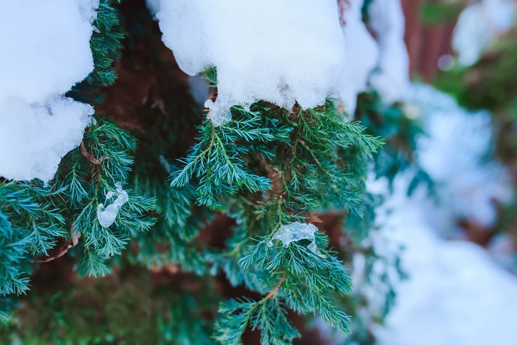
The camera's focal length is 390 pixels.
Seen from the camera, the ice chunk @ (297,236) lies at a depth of eight inches.
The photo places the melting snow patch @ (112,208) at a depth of eight inches.
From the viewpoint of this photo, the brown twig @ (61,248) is nine inches away.
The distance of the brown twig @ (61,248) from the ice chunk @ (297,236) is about six inches.
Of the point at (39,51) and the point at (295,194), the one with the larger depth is the point at (295,194).
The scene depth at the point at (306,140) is nine inches.
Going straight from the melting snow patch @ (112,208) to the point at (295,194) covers four inches.
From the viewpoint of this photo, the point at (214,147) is eight inches away.
